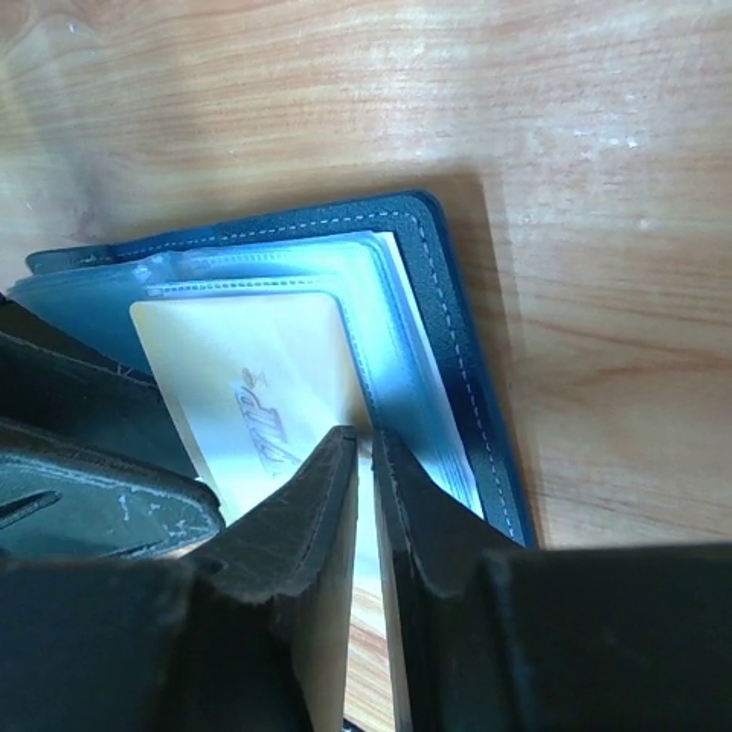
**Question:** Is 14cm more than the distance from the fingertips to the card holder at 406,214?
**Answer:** Yes

